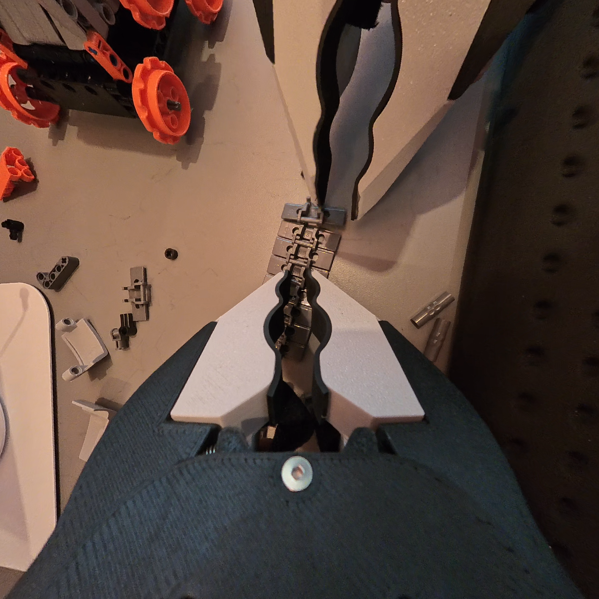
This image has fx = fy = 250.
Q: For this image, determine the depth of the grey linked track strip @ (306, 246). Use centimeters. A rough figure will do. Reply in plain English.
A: The camera is separated from the grey linked track strip @ (306, 246) by 15 cm.
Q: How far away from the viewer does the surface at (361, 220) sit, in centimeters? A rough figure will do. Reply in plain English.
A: The surface at (361, 220) has a depth from the camera of 15 cm.
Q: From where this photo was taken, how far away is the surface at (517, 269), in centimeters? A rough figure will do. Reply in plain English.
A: The surface at (517, 269) lies at roughly 12 cm from the camera.
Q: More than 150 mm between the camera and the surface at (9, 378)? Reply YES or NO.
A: YES
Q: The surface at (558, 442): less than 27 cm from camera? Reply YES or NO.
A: YES
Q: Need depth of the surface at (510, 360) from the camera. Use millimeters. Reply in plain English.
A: The surface at (510, 360) has a depth from the camera of 120 mm.
